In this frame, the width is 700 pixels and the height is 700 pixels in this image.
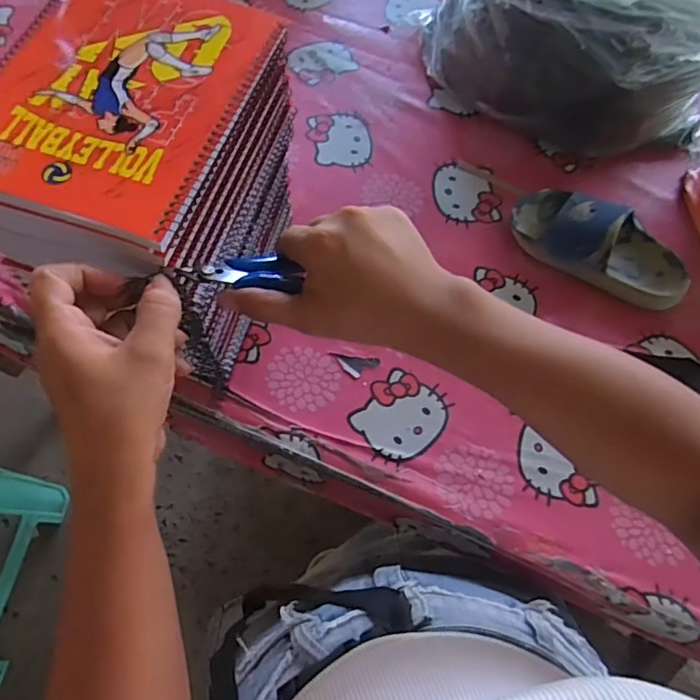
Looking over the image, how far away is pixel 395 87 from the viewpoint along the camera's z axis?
66.4 cm

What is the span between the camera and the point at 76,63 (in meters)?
0.33

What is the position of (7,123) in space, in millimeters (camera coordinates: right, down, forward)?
(-202, -134, 304)

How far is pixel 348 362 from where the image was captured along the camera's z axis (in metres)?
0.51

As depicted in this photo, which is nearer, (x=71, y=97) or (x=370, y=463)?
(x=71, y=97)

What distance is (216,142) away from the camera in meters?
0.32

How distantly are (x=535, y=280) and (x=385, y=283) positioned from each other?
31.8cm

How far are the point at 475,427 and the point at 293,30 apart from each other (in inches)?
21.81

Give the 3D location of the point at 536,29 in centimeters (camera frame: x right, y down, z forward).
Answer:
(18.6, -32.3, 54.9)

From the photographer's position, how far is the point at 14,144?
11.79 inches

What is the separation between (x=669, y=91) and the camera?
1.920 ft

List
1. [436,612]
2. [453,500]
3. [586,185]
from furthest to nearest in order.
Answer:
[586,185]
[453,500]
[436,612]

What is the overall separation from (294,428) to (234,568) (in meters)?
0.90

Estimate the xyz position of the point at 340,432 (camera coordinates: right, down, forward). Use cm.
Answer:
(-1.0, 7.2, 48.3)

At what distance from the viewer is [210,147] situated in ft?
1.02

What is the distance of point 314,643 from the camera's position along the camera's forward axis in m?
0.36

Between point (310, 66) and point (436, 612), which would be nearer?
point (436, 612)

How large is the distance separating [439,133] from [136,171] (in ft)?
1.44

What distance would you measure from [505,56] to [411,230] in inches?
15.24

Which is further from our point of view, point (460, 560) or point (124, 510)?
point (460, 560)

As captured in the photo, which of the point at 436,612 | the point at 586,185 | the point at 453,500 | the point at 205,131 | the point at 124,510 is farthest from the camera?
the point at 586,185

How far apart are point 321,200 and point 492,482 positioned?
333mm

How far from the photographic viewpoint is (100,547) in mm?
253
